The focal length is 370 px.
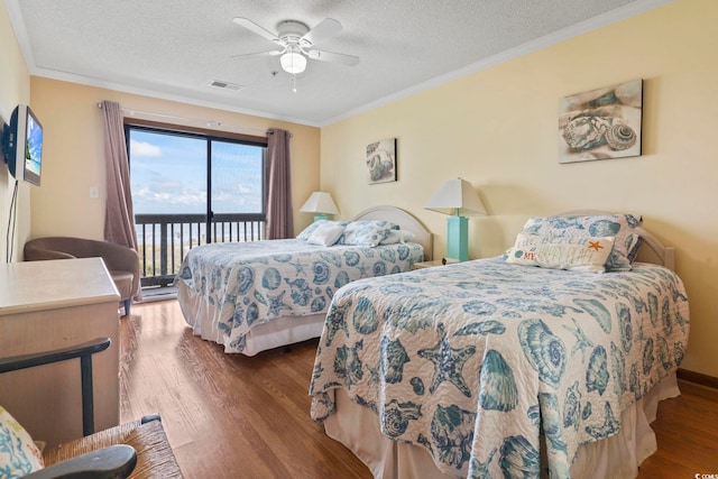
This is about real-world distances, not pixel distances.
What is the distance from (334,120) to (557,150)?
10.4 feet

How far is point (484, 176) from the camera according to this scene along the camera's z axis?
3332 mm

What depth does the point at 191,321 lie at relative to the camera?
3350mm

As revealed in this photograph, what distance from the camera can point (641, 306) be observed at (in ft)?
5.41

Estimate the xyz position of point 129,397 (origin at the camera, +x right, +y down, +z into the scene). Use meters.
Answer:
(-1.31, 0.90, 2.12)

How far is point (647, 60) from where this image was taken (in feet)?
7.81

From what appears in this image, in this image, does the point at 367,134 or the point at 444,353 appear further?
the point at 367,134

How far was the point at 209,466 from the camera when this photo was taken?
5.13 feet

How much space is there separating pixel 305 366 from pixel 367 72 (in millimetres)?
2685

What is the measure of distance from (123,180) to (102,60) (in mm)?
1183

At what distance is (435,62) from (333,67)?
3.03ft

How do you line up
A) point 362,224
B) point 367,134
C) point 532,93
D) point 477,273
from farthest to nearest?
1. point 367,134
2. point 362,224
3. point 532,93
4. point 477,273

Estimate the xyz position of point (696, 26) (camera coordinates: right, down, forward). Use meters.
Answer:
(2.00, -1.27, 2.20)

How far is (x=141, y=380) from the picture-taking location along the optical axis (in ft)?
7.63

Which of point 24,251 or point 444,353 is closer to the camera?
point 444,353

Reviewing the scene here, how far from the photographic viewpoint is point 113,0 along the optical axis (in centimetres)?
236

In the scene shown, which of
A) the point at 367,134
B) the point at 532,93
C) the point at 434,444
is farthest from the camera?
the point at 367,134

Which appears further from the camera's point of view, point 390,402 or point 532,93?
point 532,93

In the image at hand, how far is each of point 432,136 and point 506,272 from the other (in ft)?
6.80

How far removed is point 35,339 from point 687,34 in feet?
11.5

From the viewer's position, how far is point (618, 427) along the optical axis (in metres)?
1.31

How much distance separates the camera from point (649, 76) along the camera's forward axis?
238cm

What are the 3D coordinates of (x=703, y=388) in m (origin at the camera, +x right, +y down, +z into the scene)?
(2.07, 0.90, 2.22)
